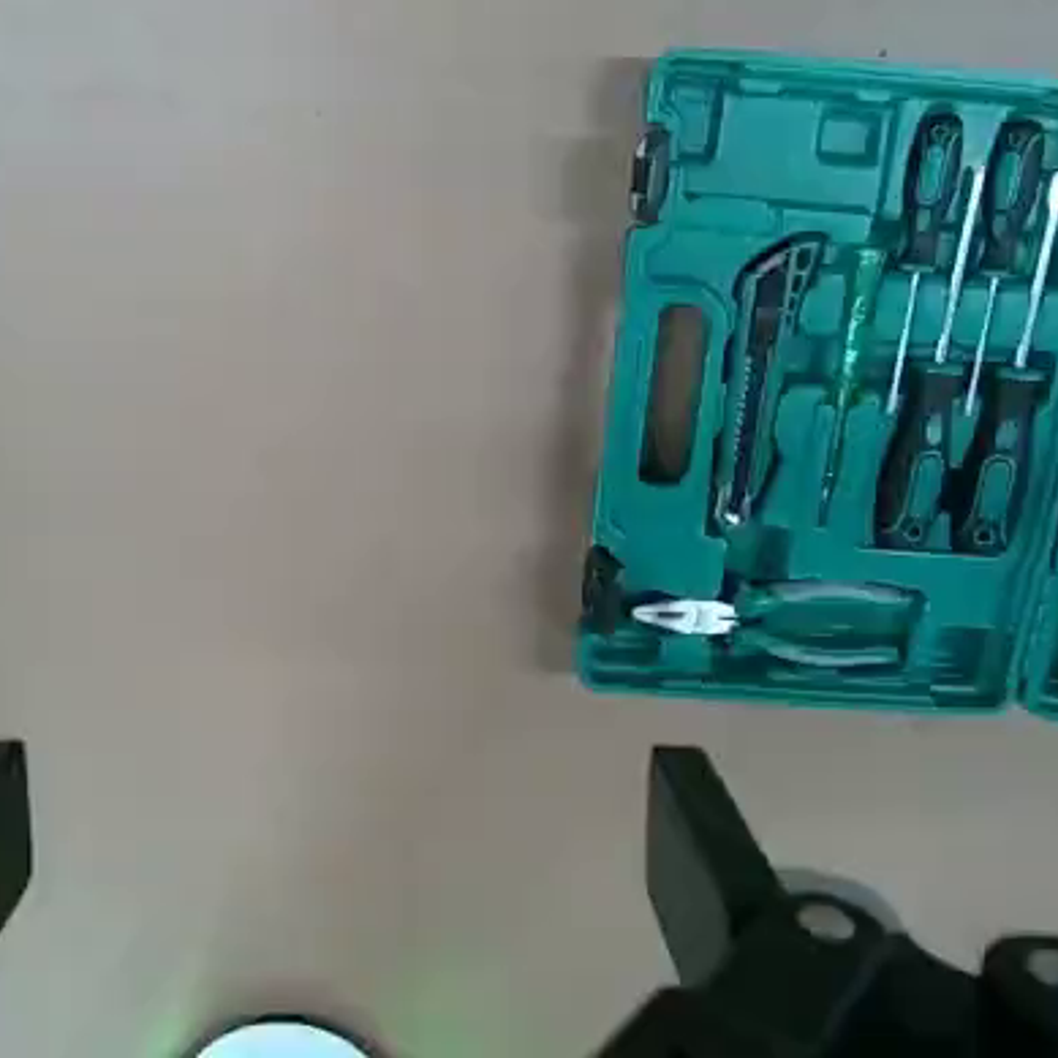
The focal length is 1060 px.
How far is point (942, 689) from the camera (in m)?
0.614
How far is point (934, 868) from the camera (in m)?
0.676
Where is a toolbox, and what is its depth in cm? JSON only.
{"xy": [936, 420], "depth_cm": 56.9}
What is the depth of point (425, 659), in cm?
64.3
